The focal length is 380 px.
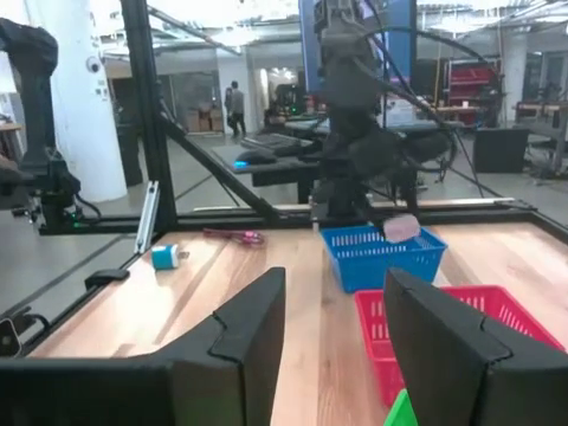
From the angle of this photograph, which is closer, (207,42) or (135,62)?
(135,62)

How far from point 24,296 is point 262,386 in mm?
2589

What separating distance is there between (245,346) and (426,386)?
0.136 feet

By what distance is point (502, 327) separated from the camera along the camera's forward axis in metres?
0.068

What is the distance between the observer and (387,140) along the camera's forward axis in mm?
454

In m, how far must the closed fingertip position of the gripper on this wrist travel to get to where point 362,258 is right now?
0.398

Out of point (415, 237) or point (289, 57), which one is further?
point (289, 57)

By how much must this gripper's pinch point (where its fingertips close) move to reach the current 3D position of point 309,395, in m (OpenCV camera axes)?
(0.008, 0.144, 0.232)

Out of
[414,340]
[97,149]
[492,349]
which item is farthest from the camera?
[97,149]

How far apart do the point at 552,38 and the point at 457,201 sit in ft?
12.713

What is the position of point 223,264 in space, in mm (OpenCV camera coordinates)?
(-98, 83, 626)

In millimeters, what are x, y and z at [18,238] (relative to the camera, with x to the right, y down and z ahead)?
(-2141, 206, 3158)

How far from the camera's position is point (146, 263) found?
0.653 meters

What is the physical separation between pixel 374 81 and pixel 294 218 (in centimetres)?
39.5

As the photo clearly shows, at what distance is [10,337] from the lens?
40.7 cm

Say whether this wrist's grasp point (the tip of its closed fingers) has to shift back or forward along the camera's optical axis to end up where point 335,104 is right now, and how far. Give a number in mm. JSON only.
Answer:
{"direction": "forward", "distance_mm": 342}

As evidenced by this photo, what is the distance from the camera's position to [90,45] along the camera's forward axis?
10.864 feet

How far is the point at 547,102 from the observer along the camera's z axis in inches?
143.67

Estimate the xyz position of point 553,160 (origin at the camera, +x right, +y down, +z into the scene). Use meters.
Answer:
(2.675, -0.522, 3.679)

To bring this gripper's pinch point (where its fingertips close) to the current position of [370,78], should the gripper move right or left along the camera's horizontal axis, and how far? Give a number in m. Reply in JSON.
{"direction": "right", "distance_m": 0.083}

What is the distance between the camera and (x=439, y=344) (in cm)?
7.2

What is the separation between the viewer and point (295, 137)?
129.6 cm

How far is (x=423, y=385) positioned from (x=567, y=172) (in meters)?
4.357

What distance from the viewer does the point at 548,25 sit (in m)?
3.540

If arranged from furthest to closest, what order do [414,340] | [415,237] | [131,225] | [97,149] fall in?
[97,149] > [131,225] > [415,237] > [414,340]

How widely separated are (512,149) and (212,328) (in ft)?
14.130

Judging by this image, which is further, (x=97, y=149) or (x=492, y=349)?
(x=97, y=149)
